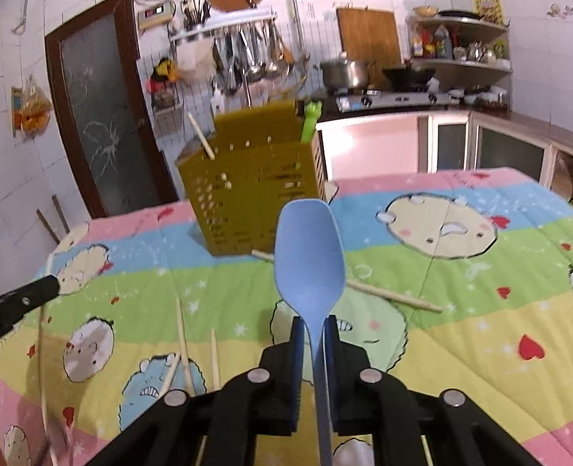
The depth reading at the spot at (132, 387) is 191 millimeters.
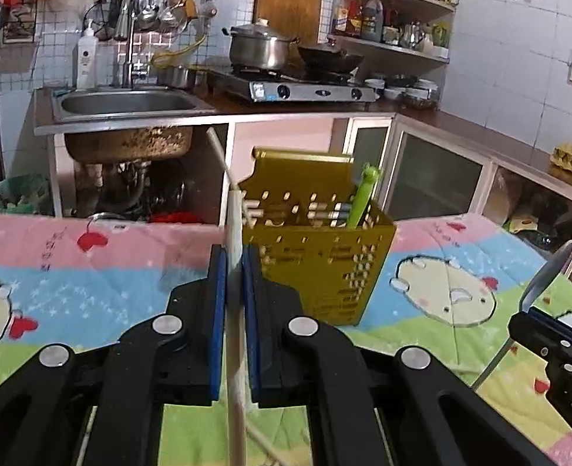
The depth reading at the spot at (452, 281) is 465 millimeters.
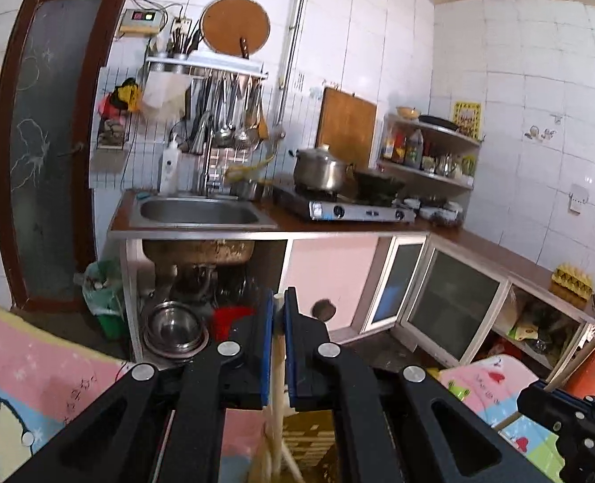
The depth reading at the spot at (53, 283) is 1064 millimeters.
